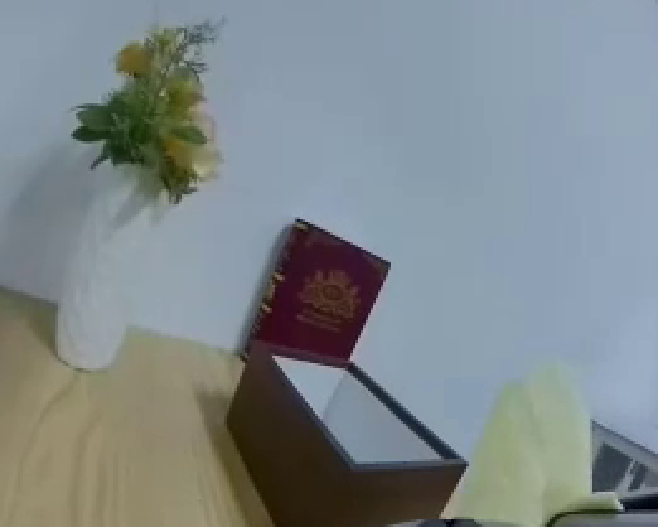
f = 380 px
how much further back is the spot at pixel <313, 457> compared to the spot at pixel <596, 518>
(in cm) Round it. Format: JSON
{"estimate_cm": 15}

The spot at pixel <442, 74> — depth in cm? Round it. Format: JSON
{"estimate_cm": 64}

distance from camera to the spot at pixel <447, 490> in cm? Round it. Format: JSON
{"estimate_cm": 26}

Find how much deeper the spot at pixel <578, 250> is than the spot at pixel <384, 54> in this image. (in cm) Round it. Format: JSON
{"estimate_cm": 25}

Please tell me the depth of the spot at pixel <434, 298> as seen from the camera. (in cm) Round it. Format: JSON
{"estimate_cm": 70}

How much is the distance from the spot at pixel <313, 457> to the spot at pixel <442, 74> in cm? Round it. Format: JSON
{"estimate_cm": 65}

